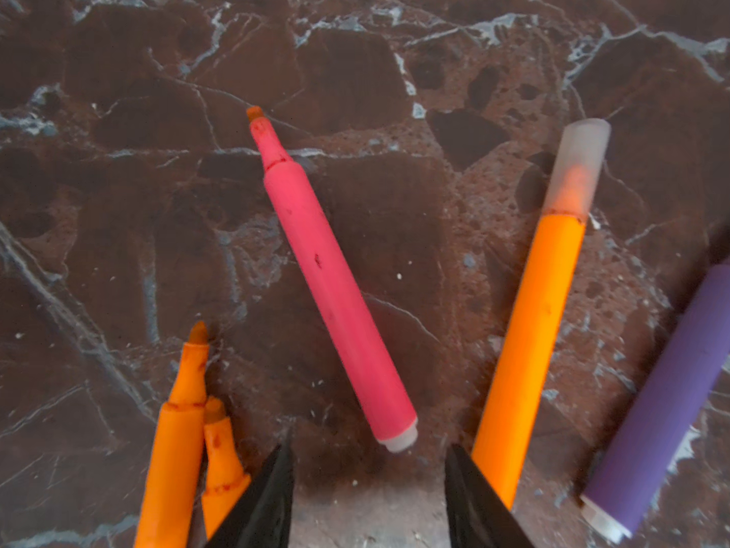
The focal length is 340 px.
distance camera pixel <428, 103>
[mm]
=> 136 mm
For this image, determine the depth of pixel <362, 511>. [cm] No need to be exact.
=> 12 cm
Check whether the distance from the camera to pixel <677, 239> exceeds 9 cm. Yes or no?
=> Yes
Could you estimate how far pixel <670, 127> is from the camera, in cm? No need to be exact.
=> 14 cm
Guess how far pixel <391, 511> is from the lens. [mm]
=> 120 mm
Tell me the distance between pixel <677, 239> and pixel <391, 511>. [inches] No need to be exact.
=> 6 in
